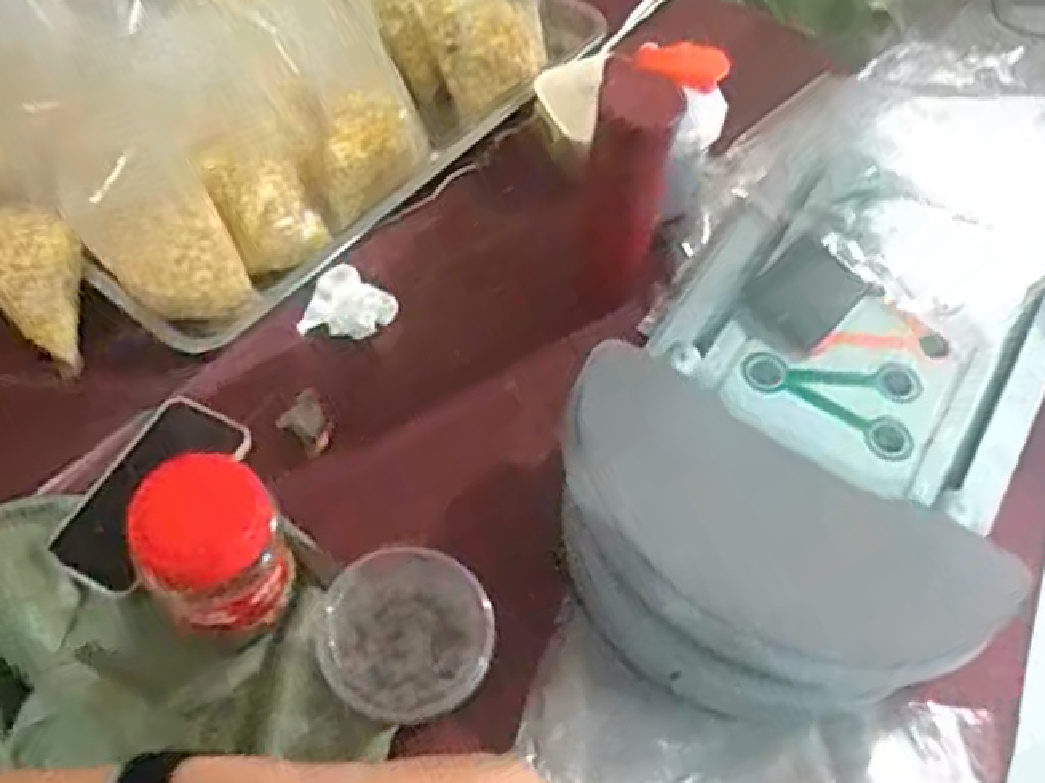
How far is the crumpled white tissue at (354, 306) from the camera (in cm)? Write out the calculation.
Edges: (304, 311), (399, 311)
Actual size ~ 8.4 cm
Size in the image = 399 - 304 = 95 px
Focal length ~ 970 px
Distance = focal length * actual size / size in the image = 970 * 8.4 / 95 = 85.8 cm
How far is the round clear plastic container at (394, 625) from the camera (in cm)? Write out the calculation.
Edges: (402, 545), (402, 727)
Actual size ~ 12.8 cm
Size in the image = 727 - 545 = 182 px
Distance = focal length * actual size / size in the image = 970 * 12.8 / 182 = 68.2 cm
